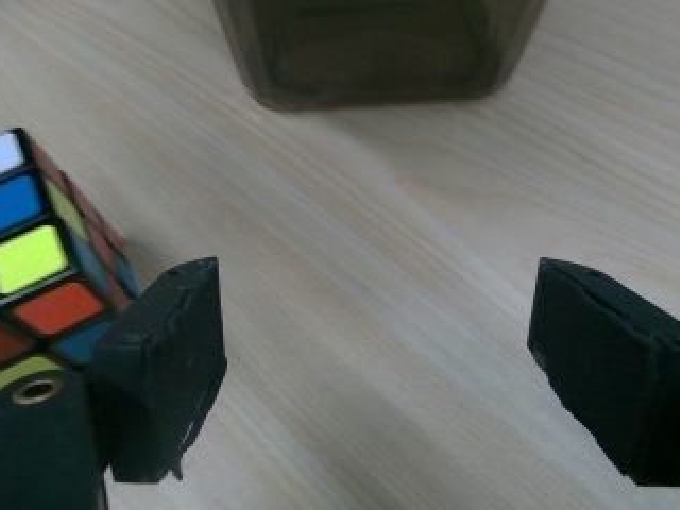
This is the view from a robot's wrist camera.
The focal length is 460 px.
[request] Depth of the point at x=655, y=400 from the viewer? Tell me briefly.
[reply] Around 2.6 inches.
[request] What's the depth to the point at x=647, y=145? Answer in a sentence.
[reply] It's roughly 7.5 inches from the lens.
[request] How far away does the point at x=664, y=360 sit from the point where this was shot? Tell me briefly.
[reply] Roughly 2.5 inches from the viewpoint.
